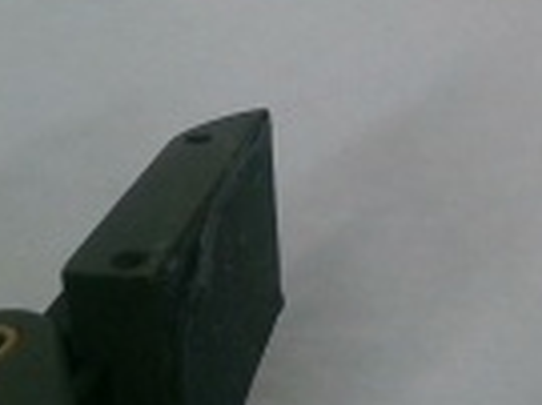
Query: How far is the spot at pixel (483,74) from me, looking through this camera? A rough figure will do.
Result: It's roughly 16 cm from the lens.
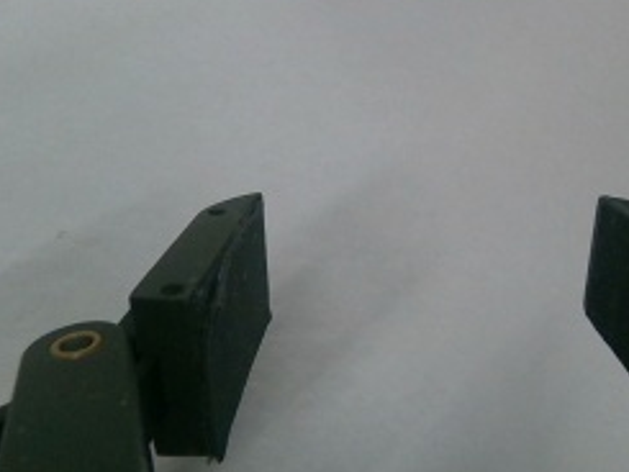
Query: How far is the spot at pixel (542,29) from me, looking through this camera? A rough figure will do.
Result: It's roughly 21 cm from the lens.
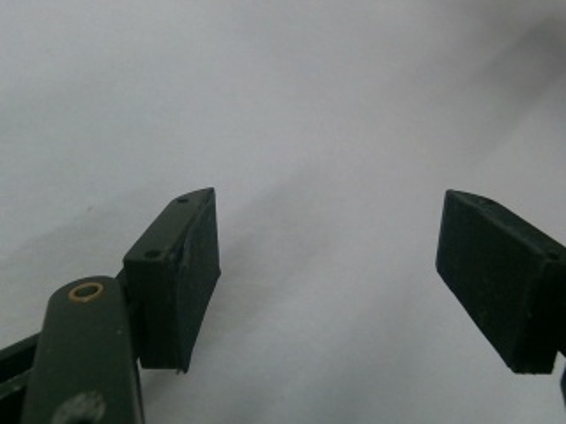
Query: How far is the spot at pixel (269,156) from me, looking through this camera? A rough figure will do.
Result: It's roughly 16 cm from the lens.
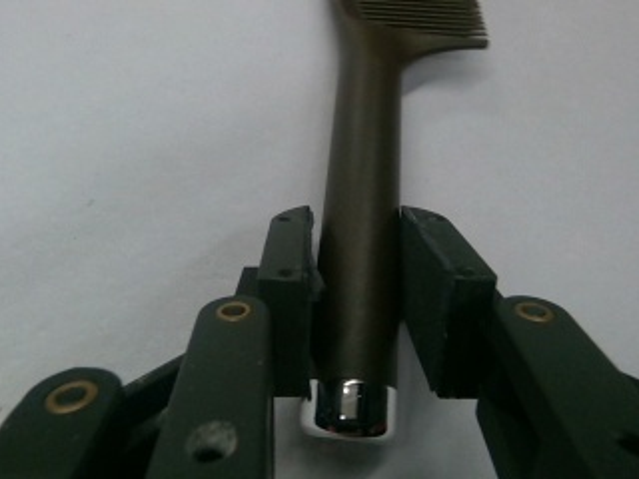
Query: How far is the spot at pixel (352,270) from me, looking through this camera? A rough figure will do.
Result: It's roughly 9 cm from the lens.
